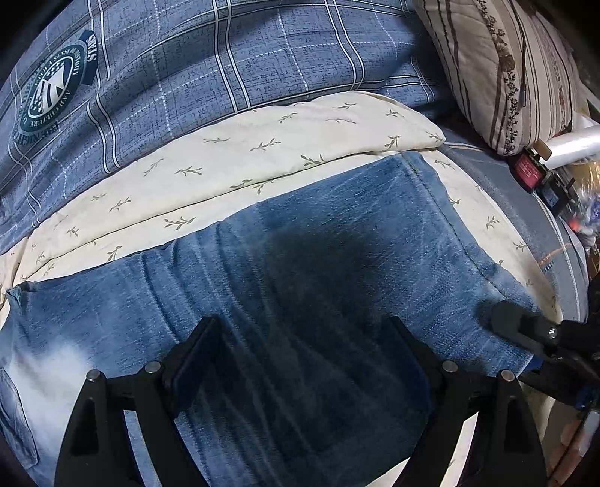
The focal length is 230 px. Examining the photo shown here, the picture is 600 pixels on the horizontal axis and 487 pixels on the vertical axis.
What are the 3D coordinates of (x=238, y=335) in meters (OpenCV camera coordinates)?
(-0.028, 0.036, 0.099)

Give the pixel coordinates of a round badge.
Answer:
[52, 93]

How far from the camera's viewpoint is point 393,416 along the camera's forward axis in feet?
0.268

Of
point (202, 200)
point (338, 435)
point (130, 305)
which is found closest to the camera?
point (338, 435)

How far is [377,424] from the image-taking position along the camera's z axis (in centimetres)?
8.0

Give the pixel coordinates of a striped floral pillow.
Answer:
(506, 67)

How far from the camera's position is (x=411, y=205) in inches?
4.96

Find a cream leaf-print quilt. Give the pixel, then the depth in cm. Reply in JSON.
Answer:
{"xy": [240, 165], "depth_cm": 17.1}

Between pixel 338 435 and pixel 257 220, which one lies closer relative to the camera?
pixel 338 435

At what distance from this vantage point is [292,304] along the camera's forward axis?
10.4 centimetres

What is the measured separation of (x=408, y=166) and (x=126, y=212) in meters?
0.222

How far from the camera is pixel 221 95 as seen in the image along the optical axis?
189 mm

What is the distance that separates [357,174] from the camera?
0.133m

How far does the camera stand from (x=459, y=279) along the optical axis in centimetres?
10.9

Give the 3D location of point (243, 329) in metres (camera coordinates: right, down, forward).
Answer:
(-0.026, 0.033, 0.100)

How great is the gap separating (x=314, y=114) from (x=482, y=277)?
0.202 metres

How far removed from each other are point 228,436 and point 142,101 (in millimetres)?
303

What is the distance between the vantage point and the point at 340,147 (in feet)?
0.560

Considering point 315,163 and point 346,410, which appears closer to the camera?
point 346,410

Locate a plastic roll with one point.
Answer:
(572, 147)

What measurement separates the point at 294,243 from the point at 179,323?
72 millimetres
